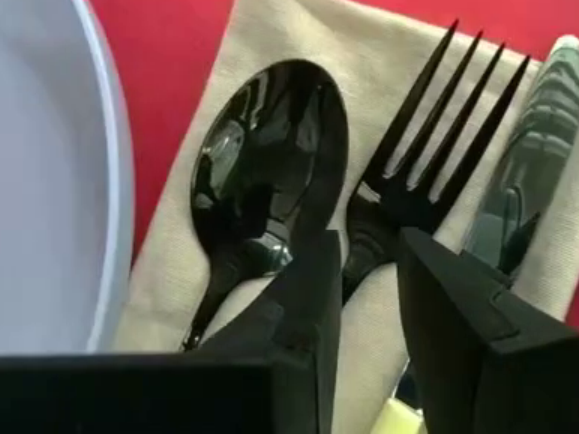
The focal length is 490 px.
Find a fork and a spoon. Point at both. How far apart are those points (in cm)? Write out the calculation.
Fork: pixel (392, 206), depth ~ 13.4 cm
Spoon: pixel (272, 161), depth ~ 13.1 cm
Offset in the image plane ~ 3.5 cm
Depth offset = 13.4 - 13.1 = 0.3 cm
Straight-line distance = sqrt(offset in the image plane**2 + depth offset**2) = sqrt(3.5**2 + 0.3**2) = 3.5 cm
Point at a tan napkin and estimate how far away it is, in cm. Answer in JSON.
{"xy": [368, 44], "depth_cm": 14.2}
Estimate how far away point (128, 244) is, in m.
0.131
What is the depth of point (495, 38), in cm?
14.3
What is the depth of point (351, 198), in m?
0.137
